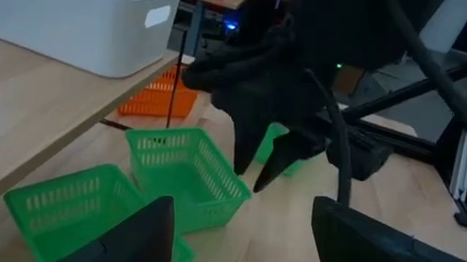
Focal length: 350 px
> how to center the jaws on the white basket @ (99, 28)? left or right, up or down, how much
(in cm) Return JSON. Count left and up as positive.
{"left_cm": 12, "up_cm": 6}
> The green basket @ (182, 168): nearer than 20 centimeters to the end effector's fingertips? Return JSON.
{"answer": false}
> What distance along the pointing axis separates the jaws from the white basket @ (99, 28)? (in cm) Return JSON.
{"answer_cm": 25}
